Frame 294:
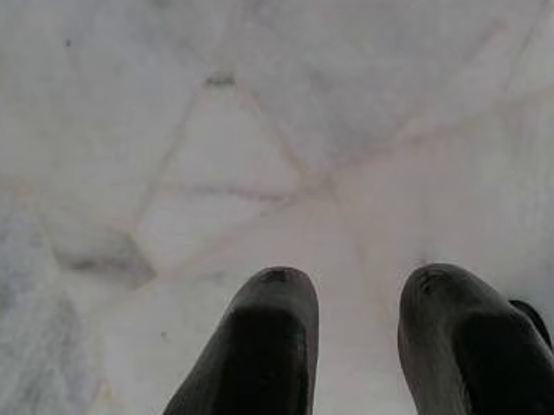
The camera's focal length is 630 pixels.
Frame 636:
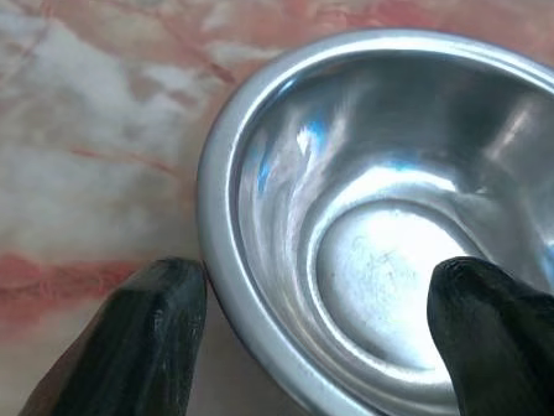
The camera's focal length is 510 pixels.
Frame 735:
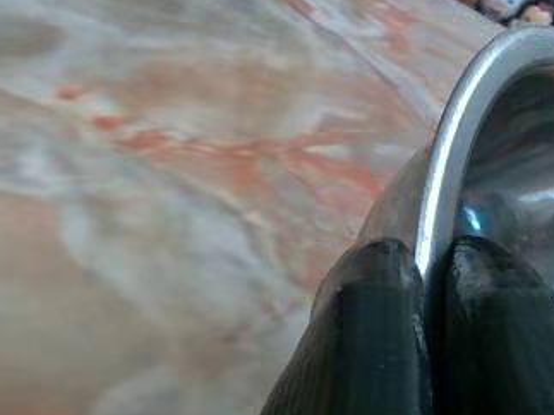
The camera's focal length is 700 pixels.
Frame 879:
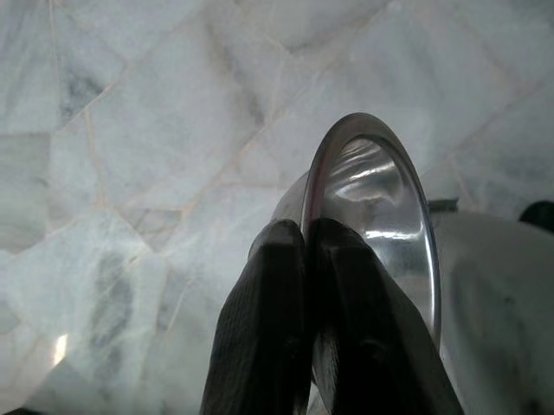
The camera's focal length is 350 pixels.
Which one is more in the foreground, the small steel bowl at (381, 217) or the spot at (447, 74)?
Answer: The small steel bowl at (381, 217)
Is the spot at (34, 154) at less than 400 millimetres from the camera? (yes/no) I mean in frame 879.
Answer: No
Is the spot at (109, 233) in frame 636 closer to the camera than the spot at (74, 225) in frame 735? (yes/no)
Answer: Yes
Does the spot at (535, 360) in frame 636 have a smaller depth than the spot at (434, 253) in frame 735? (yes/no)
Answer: Yes
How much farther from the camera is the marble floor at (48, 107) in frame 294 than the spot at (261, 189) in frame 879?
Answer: 124 millimetres
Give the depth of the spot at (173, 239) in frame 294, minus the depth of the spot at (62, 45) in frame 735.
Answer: 361 millimetres
